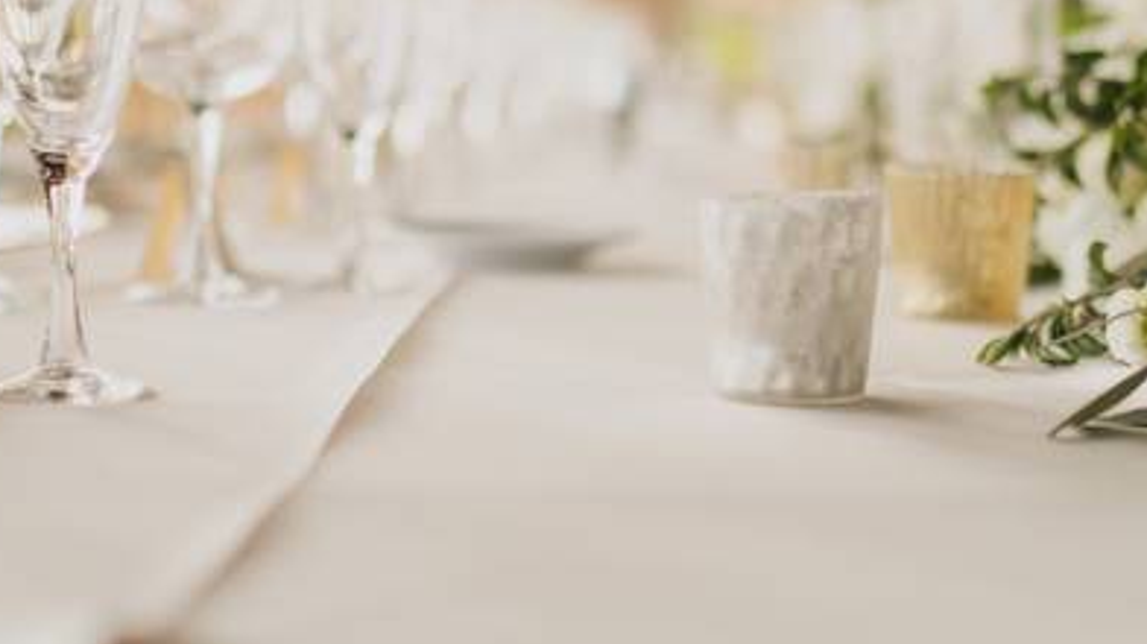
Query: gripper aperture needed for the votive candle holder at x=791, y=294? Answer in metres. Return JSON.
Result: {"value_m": 0.065}
